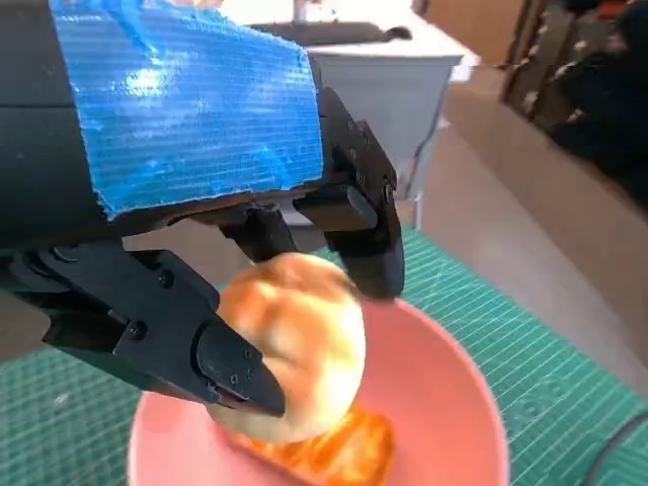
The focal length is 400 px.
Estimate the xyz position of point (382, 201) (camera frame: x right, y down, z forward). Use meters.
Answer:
(0.020, -0.015, 0.136)

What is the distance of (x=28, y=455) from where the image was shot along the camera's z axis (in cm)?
27.6

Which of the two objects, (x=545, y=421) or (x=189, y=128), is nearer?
(x=189, y=128)

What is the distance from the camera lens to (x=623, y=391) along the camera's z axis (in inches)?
13.27

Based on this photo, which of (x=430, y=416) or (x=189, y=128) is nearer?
(x=189, y=128)

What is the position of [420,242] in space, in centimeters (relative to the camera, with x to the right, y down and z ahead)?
(12.2, -0.4, 49.5)

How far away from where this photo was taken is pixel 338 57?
2.652 feet

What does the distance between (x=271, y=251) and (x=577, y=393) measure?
12.35 inches

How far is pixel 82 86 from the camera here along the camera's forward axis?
2.10 inches

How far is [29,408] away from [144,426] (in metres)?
0.176

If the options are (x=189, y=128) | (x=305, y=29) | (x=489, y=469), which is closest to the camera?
(x=189, y=128)

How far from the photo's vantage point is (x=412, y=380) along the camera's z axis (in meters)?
0.284

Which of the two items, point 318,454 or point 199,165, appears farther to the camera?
point 318,454

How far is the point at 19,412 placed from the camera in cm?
30.1

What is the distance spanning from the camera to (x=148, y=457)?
19.0cm

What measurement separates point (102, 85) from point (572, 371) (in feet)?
1.353

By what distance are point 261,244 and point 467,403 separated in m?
0.171

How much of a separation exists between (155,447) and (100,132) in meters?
0.193

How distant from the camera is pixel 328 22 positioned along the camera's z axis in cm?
105.9

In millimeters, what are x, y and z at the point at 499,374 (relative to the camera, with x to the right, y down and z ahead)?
(155, 113, 346)

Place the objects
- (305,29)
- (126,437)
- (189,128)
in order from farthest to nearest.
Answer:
(305,29) → (126,437) → (189,128)

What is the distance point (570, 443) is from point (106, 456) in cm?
34.1

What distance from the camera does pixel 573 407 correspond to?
323 mm
